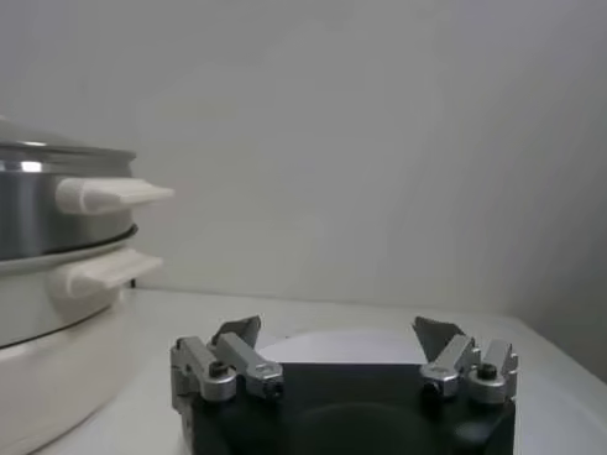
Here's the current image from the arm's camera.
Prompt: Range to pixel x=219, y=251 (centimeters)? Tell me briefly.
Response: Roughly 66.6 centimetres.

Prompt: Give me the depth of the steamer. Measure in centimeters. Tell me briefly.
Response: About 26.1 centimetres from the camera.

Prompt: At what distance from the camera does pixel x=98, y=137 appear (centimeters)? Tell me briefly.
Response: 65.8 centimetres or so.

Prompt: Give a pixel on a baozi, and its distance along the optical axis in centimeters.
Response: I can't tell, because I don't see any baozi.

